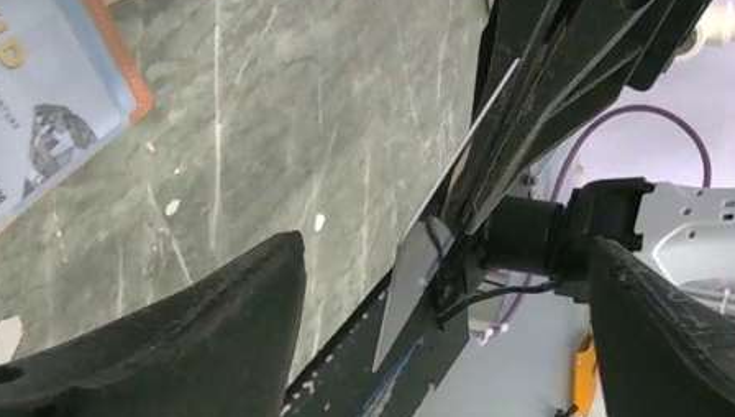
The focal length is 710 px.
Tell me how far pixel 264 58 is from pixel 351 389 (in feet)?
0.724

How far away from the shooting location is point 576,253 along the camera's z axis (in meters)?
0.523

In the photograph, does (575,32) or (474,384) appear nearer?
(575,32)

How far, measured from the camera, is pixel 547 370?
840 millimetres

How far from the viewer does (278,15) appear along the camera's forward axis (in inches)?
13.85

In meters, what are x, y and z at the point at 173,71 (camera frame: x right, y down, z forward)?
(-0.079, -0.057, 0.304)

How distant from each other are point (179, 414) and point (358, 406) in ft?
1.282

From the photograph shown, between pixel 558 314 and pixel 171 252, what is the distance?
62.6cm

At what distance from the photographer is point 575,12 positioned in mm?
178

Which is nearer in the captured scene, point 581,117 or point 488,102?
point 488,102

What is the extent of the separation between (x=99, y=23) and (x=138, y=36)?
0.95 inches

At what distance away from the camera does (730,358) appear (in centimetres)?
7.9

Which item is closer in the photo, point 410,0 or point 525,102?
point 525,102

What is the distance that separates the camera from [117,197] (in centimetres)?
29.1

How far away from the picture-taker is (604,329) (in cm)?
12.6

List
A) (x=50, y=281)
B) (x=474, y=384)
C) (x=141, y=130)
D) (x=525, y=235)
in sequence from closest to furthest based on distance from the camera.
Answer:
(x=50, y=281) < (x=141, y=130) < (x=525, y=235) < (x=474, y=384)

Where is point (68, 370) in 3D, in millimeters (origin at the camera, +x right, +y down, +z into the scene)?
(-32, 18, 85)

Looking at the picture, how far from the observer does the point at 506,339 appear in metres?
0.691

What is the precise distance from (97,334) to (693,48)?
45.9 cm

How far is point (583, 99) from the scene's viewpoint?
0.221m

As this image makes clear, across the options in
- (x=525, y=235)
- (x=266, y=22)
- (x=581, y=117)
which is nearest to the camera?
(x=581, y=117)

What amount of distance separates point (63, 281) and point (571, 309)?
28.75 inches

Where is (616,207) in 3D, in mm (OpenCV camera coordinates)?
(186, 0, 511)
